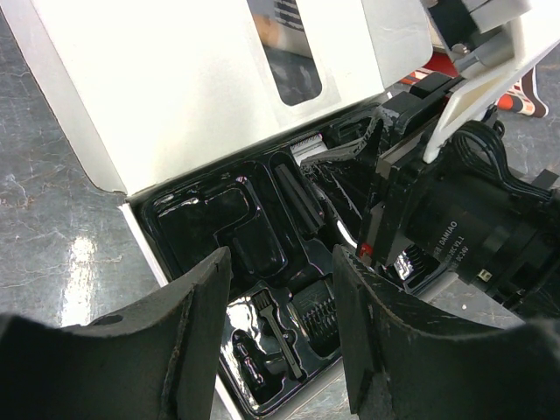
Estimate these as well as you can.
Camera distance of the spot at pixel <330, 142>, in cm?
33.5 cm
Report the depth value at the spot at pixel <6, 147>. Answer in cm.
26.4 cm
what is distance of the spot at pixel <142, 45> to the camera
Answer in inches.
9.3 in
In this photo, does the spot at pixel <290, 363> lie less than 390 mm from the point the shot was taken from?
Yep
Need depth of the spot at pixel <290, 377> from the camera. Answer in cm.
28.1 cm
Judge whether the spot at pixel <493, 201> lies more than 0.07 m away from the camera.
Yep
